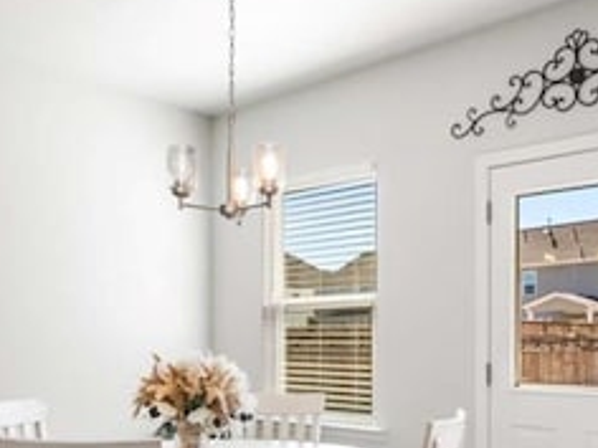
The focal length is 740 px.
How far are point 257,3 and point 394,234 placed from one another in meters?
1.35

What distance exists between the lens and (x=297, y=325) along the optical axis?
14.9 feet

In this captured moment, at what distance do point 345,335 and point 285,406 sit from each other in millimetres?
1021

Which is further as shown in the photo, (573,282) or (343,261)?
(343,261)

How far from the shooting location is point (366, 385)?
4.10 metres

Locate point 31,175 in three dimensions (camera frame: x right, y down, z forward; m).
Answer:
(-1.48, -0.24, 4.16)

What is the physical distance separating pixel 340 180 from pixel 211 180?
1129 millimetres

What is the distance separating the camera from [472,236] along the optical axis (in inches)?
145

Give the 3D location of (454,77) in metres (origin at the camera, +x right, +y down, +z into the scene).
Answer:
(0.79, -0.71, 3.89)

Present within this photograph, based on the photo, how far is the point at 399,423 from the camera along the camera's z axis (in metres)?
3.86

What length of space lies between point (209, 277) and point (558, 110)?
251 cm

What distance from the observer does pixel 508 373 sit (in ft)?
11.3

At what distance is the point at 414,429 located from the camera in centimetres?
378

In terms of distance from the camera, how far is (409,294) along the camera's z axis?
12.8 ft

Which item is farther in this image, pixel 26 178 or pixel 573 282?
pixel 26 178

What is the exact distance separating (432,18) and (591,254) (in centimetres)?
135

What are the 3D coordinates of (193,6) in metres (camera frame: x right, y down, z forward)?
(-0.48, -0.97, 3.59)

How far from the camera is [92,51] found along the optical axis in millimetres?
4098

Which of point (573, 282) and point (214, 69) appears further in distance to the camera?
point (214, 69)

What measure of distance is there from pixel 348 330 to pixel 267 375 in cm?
68

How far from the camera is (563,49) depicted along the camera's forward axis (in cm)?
349
